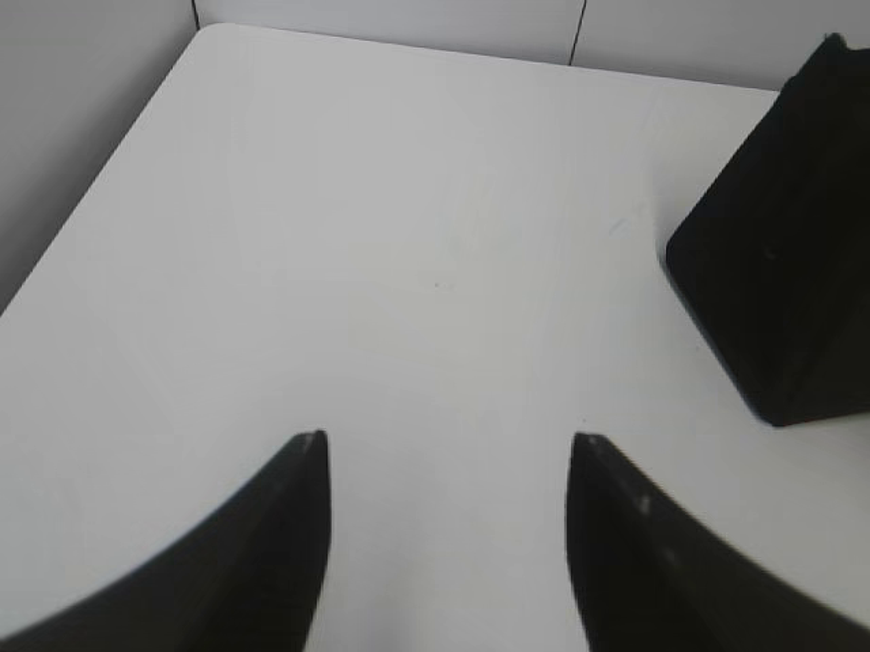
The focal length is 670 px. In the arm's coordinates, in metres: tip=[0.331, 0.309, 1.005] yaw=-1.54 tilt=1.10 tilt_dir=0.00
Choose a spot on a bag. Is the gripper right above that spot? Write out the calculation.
Bag: at (789, 272)
Spot straight below the gripper: below the picture
Gap right in the picture ~ 0.216 m
Gap up in the picture ~ 0.225 m
Picture right, in the arm's axes = (cos(yaw), sin(yaw)) = (cos(-1.54), sin(-1.54)) = (0.031, -1.000)
Picture up, in the arm's axes = (-sin(yaw), cos(yaw)) = (1.000, 0.031)
Move = gap right * picture right + gap up * picture up = 0.216 * (0.031, -1.000) + 0.225 * (1.000, 0.031) = (0.232, -0.209) m
Goal = tip + move = (0.331, 0.309) + (0.232, -0.209) = (0.563, 0.100) m
Distance to move = sqrt(0.232**2 + (-0.209)**2) = 0.312 m
Lined up (within 0.02 m)? 0.312 >= 0.02, so no
